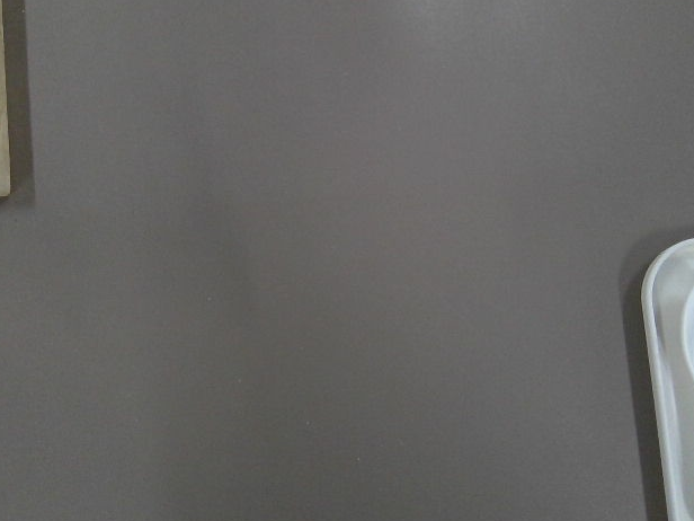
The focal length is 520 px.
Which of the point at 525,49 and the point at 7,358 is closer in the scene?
the point at 7,358

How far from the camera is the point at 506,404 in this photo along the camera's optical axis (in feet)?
0.992

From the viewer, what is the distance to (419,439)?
0.300 meters

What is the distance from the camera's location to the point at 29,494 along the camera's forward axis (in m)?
0.292

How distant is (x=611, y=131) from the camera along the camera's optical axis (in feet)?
1.034

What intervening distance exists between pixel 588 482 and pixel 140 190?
0.310 metres

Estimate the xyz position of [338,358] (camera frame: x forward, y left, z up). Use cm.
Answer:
(30.2, 0.5, -5.6)

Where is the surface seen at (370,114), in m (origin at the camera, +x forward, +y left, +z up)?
(0.312, -0.014, 0.087)

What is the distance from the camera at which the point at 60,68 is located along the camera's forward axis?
1.015 ft

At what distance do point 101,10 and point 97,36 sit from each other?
0.016 m

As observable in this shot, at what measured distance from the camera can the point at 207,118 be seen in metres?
0.310

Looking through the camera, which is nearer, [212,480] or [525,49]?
[212,480]

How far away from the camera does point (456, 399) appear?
302mm

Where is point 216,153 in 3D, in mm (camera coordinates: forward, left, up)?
(308, 76, 63)

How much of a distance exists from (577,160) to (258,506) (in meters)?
0.274

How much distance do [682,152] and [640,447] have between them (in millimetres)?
177

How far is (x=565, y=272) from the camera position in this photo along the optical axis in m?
0.309

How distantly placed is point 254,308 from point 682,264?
0.250 m

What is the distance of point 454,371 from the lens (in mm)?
303

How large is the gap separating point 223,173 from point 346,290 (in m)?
0.099
